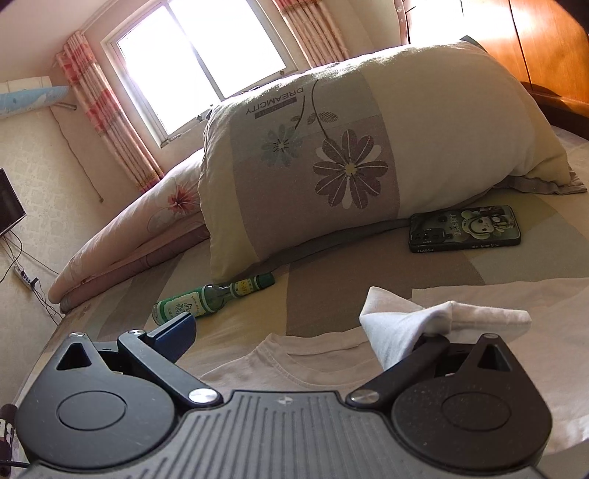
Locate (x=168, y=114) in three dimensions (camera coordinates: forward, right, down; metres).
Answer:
(2.208, -1.116, -1.329)

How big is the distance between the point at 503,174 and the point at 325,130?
27.1 centimetres

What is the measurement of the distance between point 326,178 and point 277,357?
241 millimetres

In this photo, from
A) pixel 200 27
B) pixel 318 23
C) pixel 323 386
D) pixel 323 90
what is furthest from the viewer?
pixel 200 27

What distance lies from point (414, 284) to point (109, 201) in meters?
2.728

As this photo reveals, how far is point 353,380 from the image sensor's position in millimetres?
235

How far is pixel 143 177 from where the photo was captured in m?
2.252

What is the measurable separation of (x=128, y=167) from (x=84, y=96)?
3.127 feet

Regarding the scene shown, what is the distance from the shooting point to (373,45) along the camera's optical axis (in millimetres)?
1678

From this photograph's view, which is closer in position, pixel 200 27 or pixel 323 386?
pixel 323 386

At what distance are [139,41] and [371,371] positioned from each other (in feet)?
9.946

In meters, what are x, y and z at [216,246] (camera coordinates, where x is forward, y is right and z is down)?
(0.473, -0.120, -0.013)

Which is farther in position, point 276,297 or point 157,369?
point 276,297

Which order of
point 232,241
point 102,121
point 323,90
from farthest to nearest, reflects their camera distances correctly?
1. point 102,121
2. point 232,241
3. point 323,90

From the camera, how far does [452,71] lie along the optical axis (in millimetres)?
286

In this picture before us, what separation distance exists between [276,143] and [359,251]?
0.200 m

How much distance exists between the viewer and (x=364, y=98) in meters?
0.336

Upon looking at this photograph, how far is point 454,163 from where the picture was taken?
0.994 feet

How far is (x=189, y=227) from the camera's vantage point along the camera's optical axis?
2.337 ft

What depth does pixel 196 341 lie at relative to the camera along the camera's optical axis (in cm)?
40.9

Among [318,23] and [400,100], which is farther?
[318,23]

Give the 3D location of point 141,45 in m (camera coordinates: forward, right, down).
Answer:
(1.791, -1.377, -1.995)

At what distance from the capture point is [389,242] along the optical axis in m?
0.373
